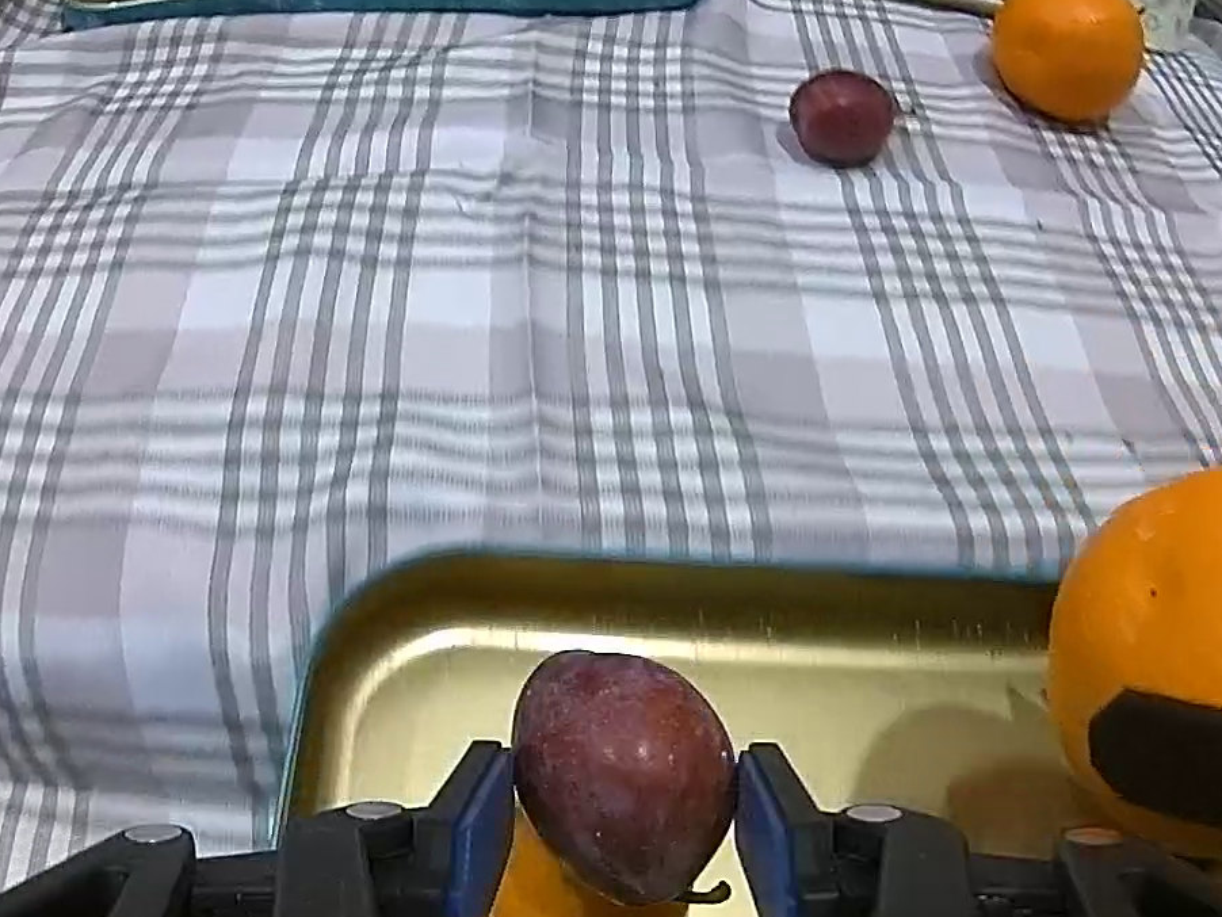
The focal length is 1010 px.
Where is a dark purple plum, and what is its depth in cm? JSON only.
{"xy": [621, 757], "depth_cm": 14.4}
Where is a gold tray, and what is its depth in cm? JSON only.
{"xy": [898, 690], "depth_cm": 26.0}
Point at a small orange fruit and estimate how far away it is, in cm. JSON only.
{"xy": [1065, 30], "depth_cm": 35.3}
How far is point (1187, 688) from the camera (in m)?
0.137
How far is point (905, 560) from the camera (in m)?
0.255
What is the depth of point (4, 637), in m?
0.228
